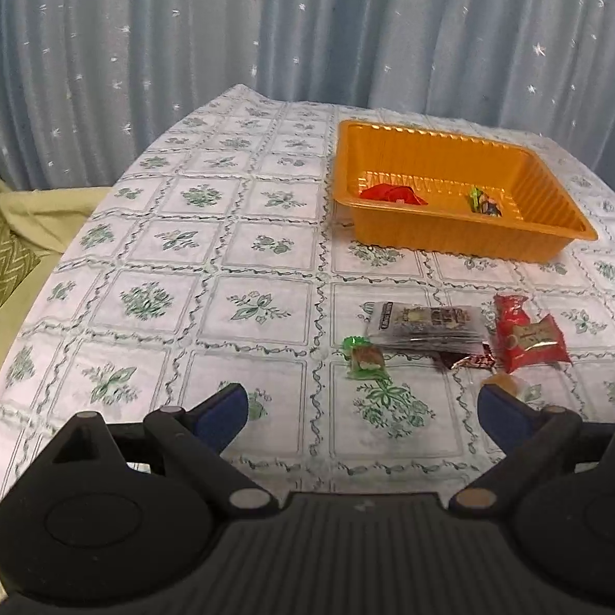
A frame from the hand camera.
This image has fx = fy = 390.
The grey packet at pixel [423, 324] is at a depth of 26.9 centimetres.
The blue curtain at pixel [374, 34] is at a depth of 71.2 centimetres.
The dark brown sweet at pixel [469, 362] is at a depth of 27.5 centimetres.
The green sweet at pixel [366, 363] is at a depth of 26.2 centimetres.
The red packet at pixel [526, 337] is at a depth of 27.7 centimetres.
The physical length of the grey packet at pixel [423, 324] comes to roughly 8.8 centimetres.
